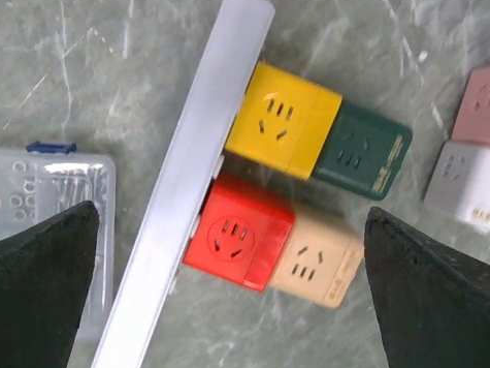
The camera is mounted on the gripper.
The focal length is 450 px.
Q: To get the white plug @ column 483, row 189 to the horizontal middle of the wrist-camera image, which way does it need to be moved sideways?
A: left
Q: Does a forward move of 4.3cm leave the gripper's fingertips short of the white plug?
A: yes
